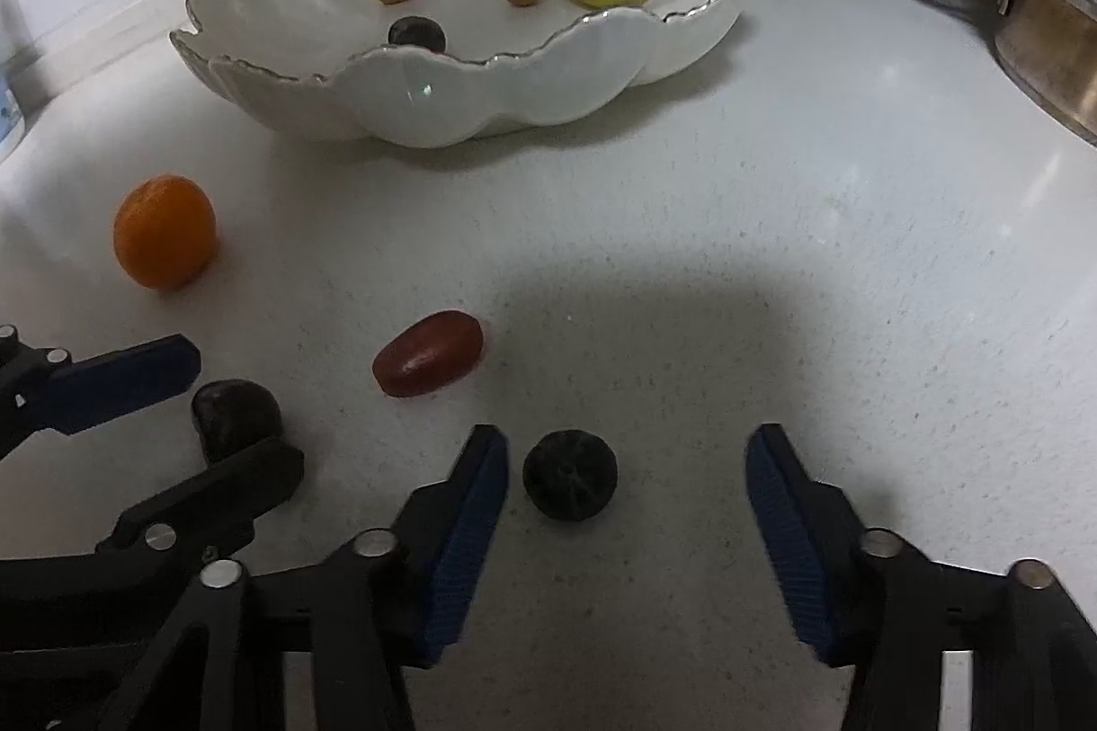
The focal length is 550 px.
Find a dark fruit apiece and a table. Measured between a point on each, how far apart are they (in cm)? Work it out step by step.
Dark fruit apiece: at (569, 470), depth ≈ 12.1 cm
Table: at (798, 244), depth ≈ 18.6 cm
Difference in the image plane ≈ 9.2 cm
Depth difference = 18.6 - 12.1 = 6.5 cm
Distance = sqrt(difference in the image plane^2 + depth difference^2) = sqrt(9.2^2 + 6.5^2) = 11.3 cm
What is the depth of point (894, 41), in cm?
30.1
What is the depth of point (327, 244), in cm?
17.6
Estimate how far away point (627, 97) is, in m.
0.235
